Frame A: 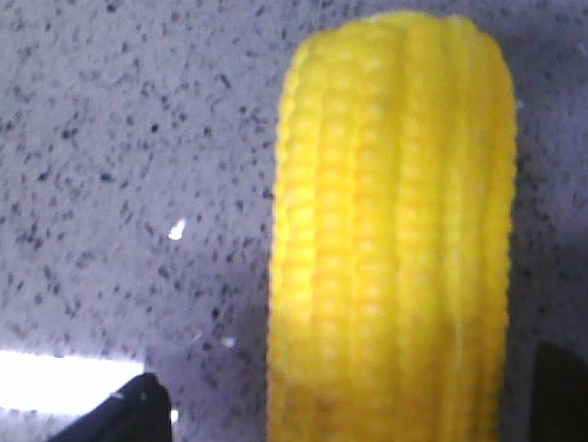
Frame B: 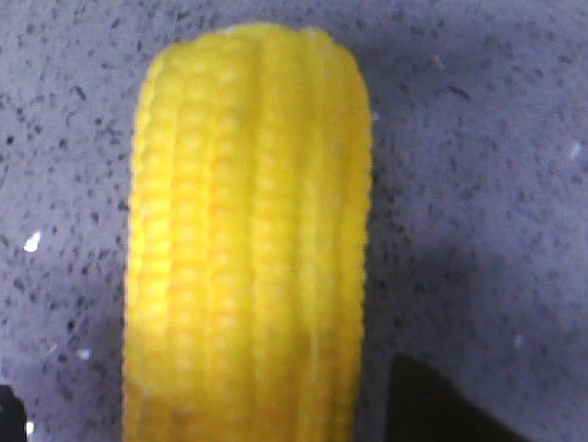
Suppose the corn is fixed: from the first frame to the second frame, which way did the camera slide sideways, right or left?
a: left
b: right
b
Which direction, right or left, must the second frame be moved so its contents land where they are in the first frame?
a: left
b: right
b
